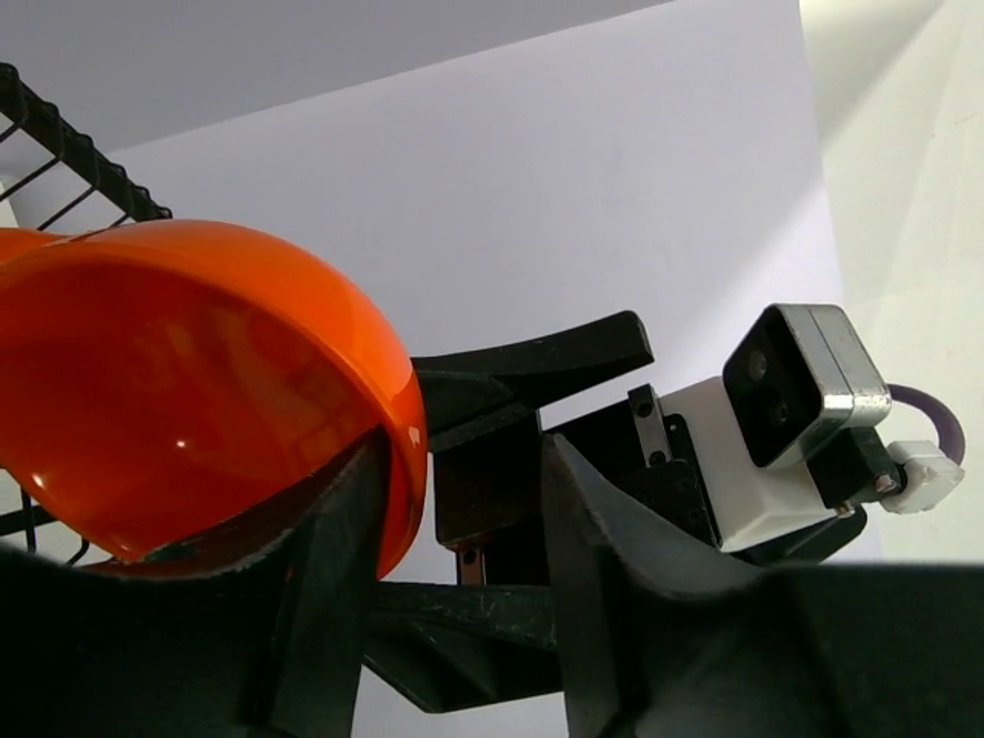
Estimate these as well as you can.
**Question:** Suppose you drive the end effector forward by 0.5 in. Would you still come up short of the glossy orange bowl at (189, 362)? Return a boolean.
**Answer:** true

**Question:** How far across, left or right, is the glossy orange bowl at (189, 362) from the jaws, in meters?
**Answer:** left: 0.078

